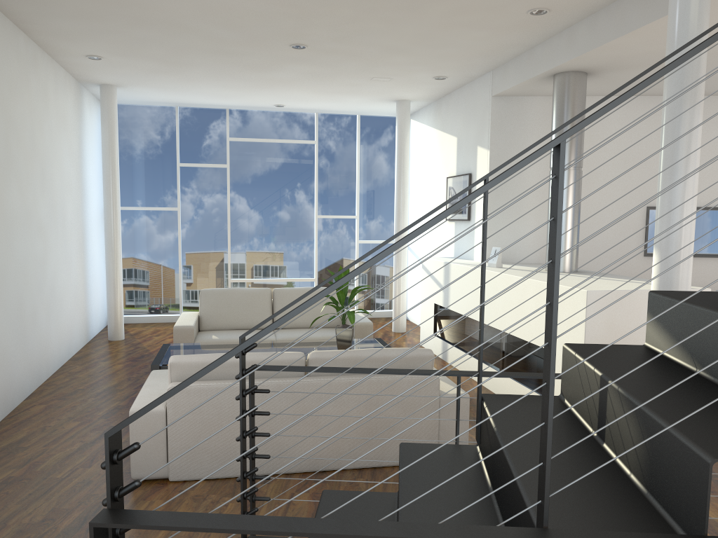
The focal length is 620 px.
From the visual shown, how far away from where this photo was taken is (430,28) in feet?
12.9

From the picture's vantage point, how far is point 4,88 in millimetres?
3756

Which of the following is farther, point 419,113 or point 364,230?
point 364,230

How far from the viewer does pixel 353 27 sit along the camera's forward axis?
12.9 feet

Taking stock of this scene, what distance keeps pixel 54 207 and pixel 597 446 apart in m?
4.53

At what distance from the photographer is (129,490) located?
3.55 feet

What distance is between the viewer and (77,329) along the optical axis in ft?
18.0

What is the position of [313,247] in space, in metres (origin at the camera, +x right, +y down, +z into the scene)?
(-0.54, -0.45, 7.37)

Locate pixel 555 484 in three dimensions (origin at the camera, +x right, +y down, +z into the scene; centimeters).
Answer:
(40, 41, 127)

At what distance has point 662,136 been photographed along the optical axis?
2511 millimetres

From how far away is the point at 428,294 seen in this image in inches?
224

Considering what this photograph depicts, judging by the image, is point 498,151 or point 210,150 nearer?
point 498,151

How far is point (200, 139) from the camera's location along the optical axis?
6.96m

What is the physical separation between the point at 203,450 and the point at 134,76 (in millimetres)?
3838

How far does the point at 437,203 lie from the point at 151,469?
14.1 ft

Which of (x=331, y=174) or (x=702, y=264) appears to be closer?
(x=702, y=264)

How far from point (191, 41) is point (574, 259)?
120 inches

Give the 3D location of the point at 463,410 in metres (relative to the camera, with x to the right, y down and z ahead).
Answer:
(0.51, 0.62, 3.07)

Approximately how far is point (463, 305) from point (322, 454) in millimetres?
2267

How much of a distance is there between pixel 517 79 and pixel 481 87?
67cm

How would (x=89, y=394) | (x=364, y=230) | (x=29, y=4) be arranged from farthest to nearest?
(x=364, y=230), (x=89, y=394), (x=29, y=4)

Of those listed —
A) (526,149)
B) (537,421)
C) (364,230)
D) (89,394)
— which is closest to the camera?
(537,421)

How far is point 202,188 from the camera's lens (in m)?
7.03
